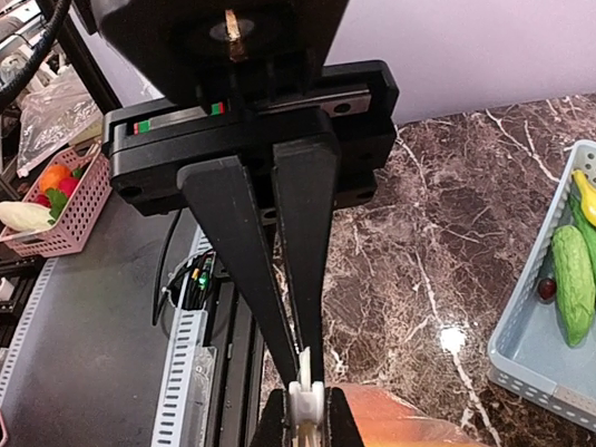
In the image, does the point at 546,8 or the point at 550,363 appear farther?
the point at 546,8

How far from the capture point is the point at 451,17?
491 millimetres

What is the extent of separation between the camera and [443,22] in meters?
0.499

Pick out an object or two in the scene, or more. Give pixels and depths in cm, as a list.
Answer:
- pink basket (66, 235): 59.3 cm

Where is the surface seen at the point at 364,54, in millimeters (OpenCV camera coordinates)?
(102, -260, 541)

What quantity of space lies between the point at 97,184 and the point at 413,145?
591 millimetres

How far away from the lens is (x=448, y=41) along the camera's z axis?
519 mm

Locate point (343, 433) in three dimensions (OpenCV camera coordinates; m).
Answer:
(0.009, 0.044, 0.072)

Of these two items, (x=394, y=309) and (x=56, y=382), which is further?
(x=56, y=382)

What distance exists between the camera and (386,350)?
0.364m

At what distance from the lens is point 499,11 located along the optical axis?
18.70 inches

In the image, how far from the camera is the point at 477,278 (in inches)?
15.05

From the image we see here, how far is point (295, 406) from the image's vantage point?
3.56 inches

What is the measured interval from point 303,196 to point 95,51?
2.137 ft

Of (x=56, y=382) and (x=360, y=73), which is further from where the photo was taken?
(x=56, y=382)

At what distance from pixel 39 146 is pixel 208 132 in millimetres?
746

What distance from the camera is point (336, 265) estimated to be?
1.488ft

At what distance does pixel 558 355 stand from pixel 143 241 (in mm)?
596
